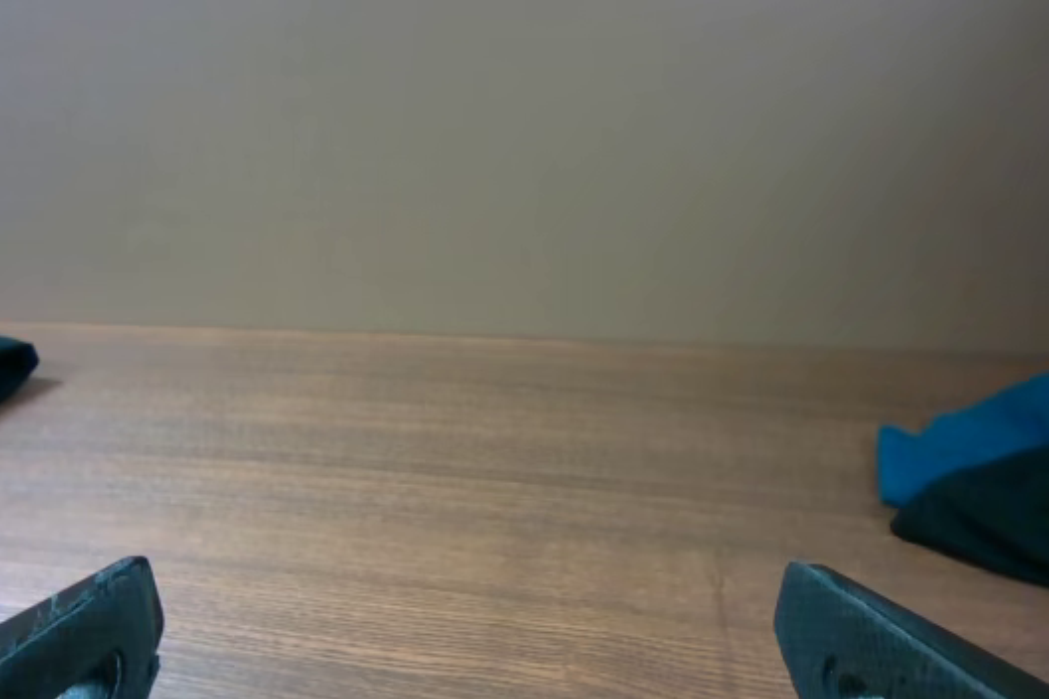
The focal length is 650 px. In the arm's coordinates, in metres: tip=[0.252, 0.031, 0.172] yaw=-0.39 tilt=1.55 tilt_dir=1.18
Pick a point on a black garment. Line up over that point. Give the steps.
Black garment: at (1026, 521)
Going straight down, the gripper lands: below the picture
Gap right in the picture ≈ 0.286 m
Gap up in the picture ≈ 0.200 m
Picture right, in the arm's axes = (cos(yaw), sin(yaw)) = (cos(-0.39), sin(-0.39)) = (0.925, -0.380)
Picture up, in the arm's axes = (-sin(yaw), cos(yaw)) = (0.380, 0.925)
Move = gap right × picture right + gap up × picture up = 0.286 × (0.925, -0.380) + 0.200 × (0.380, 0.925) = (0.341, 0.076) m
Goal = tip + move = (0.252, 0.031) + (0.341, 0.076) = (0.593, 0.107) m
Distance to move = √(0.341² + 0.076²) = 0.349 m
Already lined up (within 0.02 m)? 0.349 ≥ 0.02, so no
